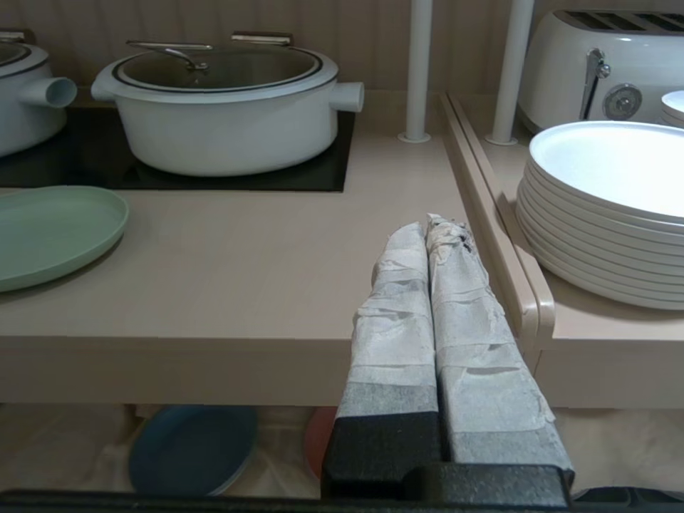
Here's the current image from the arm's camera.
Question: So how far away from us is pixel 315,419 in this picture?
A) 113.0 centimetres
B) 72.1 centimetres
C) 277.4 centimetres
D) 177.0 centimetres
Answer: B) 72.1 centimetres

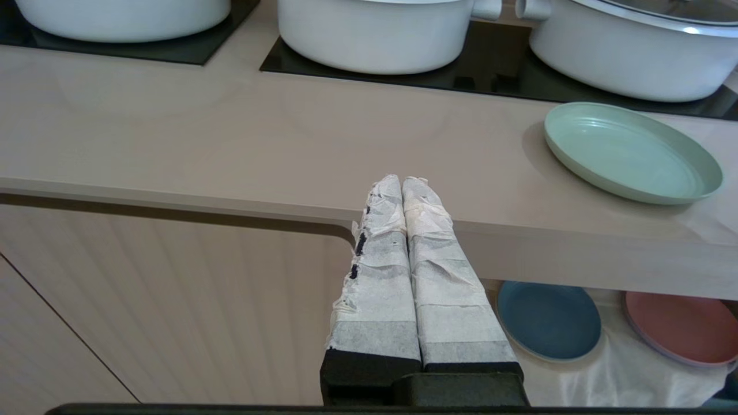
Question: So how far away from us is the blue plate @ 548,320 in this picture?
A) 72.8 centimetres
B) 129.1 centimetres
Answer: A) 72.8 centimetres

